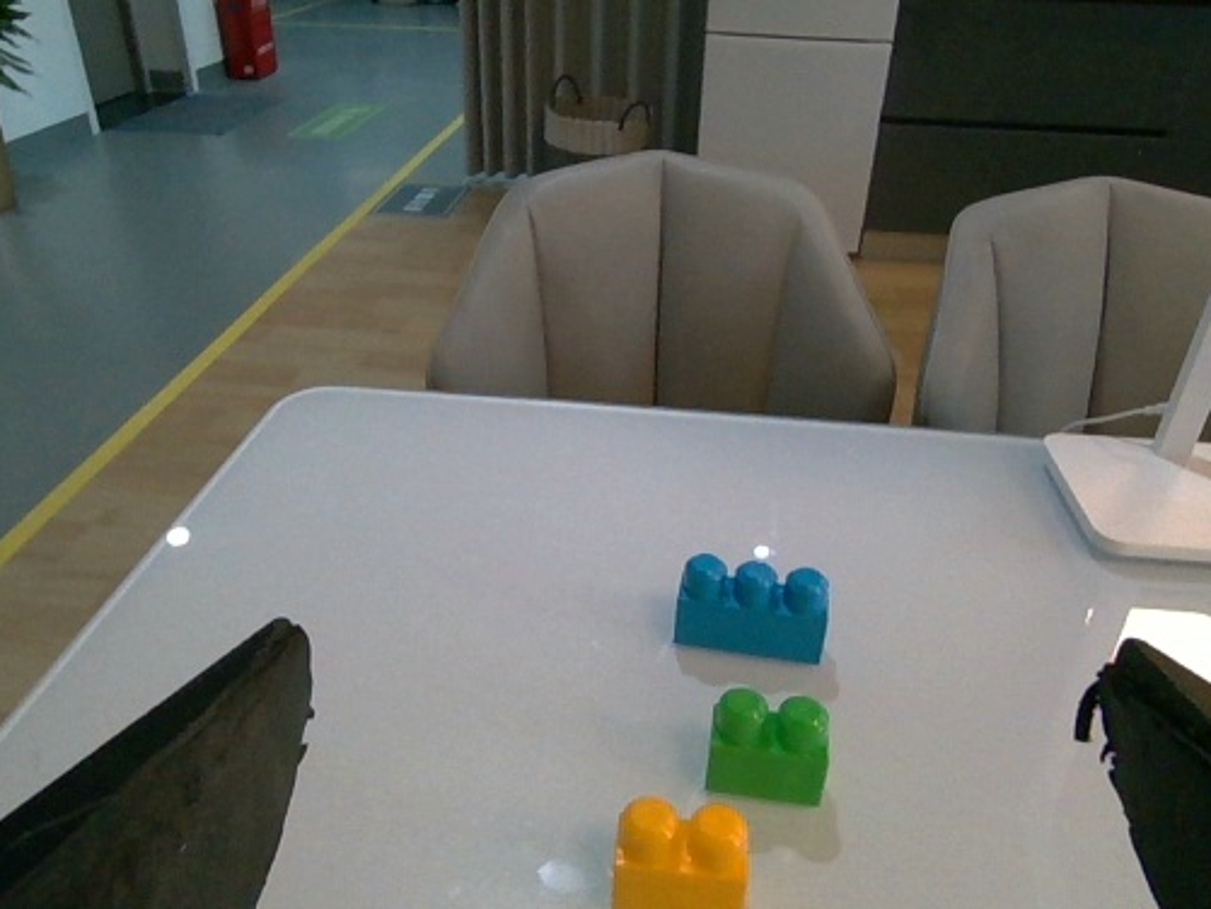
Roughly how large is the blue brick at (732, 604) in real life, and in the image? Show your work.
True size ≈ 9.2 cm
Opposite edges: (678, 597), (826, 618)
Apparent size = √((826 - 678)² + (618 - 597)²) = 149 px
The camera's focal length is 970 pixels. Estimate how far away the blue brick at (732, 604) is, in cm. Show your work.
Distance from the camera = focal length × true size / apparent size = 970 × 9.2 / 149 = 59.9 cm
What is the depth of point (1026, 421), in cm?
97.8
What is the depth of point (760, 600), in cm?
59.1
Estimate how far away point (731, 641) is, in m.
0.613
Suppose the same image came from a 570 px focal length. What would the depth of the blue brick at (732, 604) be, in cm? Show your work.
Distance from the camera = focal length × true size / apparent size = 570 × 9.2 / 149 = 35.2 cm
